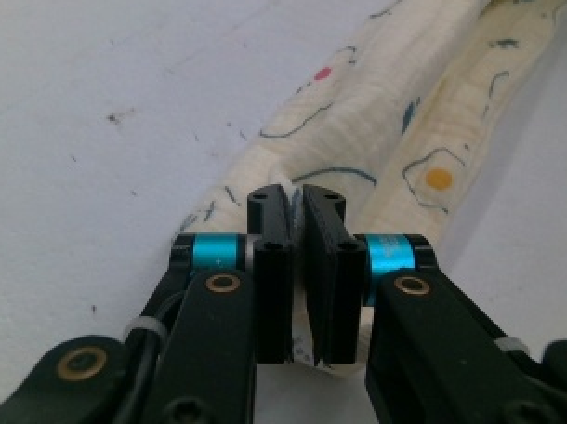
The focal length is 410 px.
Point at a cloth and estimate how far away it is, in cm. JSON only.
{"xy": [376, 134], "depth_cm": 14.7}
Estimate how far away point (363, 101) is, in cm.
14.4
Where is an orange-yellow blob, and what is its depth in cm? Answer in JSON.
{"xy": [437, 177], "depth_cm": 17.1}
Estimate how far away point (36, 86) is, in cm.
19.1
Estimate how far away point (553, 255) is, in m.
0.163
